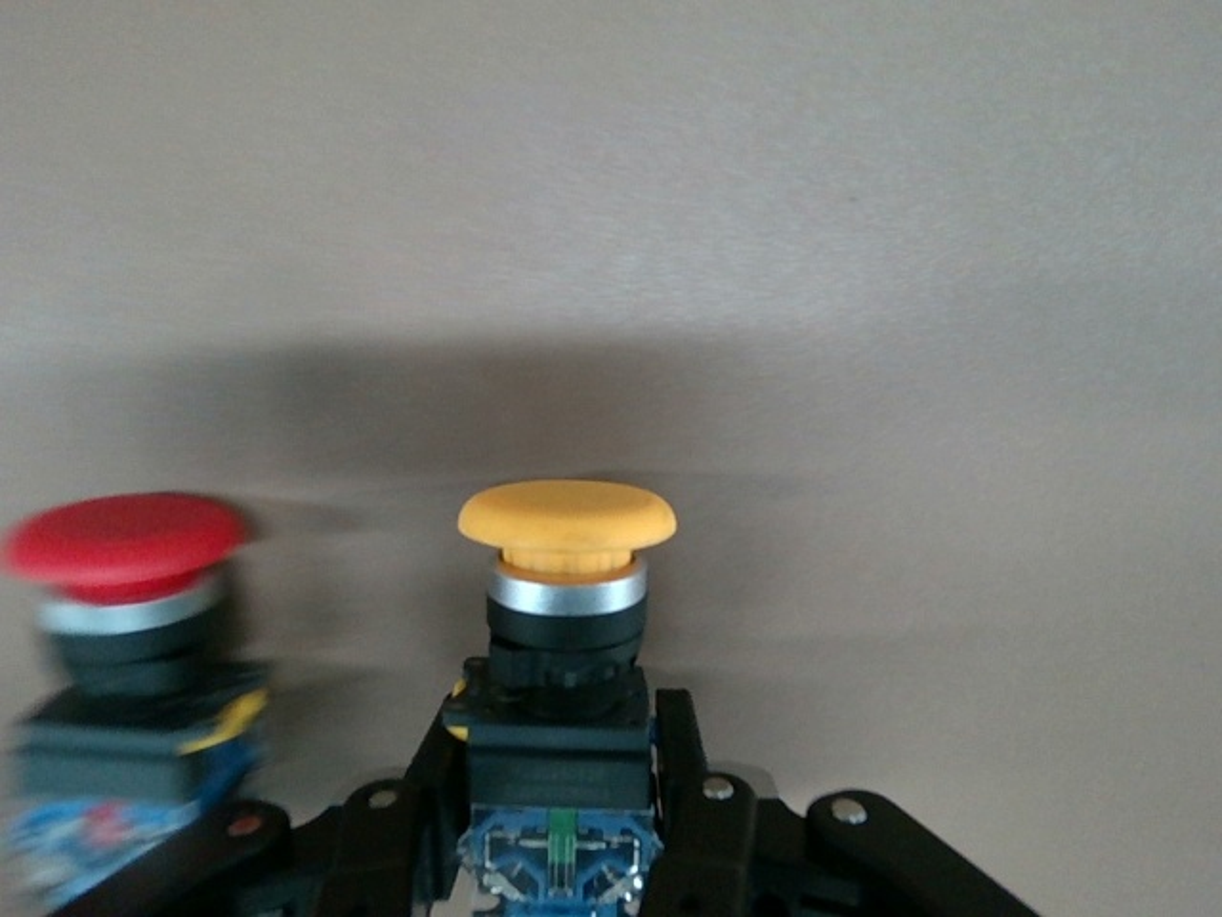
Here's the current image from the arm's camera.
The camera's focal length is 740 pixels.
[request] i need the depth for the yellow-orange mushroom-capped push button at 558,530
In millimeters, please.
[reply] approx. 133 millimeters
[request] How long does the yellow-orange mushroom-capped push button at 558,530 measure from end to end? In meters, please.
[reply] approx. 0.039 meters
